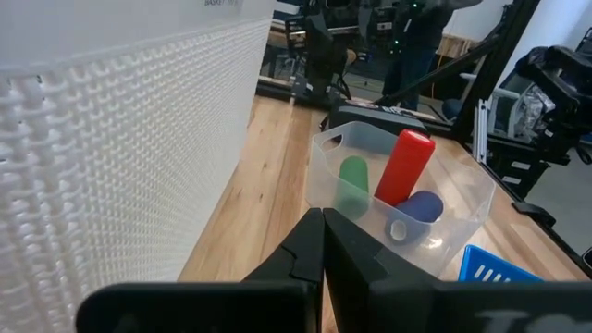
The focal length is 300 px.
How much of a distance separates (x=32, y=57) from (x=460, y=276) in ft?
0.97

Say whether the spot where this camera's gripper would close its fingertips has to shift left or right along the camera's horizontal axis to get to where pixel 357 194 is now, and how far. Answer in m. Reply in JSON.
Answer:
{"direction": "right", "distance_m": 0.056}

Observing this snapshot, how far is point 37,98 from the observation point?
0.210 ft

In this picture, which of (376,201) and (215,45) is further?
(376,201)

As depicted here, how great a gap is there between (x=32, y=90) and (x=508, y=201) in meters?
0.63

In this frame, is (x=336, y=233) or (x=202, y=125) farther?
(x=202, y=125)

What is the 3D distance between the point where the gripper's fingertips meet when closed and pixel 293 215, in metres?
0.25

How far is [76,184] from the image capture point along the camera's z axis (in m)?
0.08

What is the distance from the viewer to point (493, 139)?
748 mm

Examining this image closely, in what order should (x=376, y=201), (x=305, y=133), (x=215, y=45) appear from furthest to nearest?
(x=305, y=133)
(x=376, y=201)
(x=215, y=45)

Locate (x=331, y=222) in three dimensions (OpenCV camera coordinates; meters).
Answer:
(0.010, 0.016, 0.091)

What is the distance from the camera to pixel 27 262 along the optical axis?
0.256 feet

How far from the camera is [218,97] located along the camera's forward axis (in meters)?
0.21

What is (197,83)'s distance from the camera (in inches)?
6.19

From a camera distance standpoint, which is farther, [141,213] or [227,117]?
[227,117]

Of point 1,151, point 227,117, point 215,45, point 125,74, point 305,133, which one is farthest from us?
point 305,133

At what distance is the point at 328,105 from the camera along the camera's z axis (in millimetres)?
746

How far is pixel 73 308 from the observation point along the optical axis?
10.0cm

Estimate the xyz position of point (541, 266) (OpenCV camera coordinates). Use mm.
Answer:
(309, 123, 375)

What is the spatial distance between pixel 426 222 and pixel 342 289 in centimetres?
29.1

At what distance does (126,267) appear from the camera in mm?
133

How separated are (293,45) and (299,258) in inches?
19.91

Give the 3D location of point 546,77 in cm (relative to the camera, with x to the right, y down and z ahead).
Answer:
(58.9, -21.9, 70.2)

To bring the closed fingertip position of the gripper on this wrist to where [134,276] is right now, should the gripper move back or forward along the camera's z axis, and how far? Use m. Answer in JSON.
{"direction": "forward", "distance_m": 0.036}

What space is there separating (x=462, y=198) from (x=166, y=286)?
531 mm

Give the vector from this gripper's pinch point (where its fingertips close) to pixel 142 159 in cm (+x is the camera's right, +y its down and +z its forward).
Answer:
(-7.3, -2.3, 1.0)

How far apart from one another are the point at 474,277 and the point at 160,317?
12.07 inches
